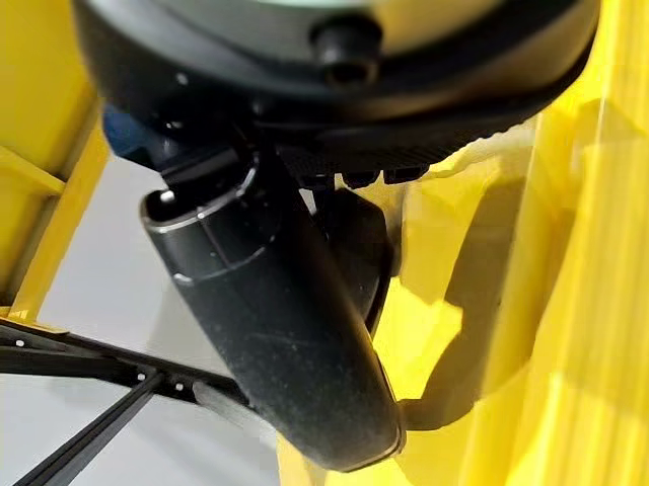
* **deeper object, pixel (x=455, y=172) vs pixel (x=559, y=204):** Pixel (x=455, y=172)
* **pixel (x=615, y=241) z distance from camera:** 94 millimeters
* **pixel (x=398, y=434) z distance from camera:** 89 millimeters
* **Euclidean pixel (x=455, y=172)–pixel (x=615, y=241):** 67 millimeters
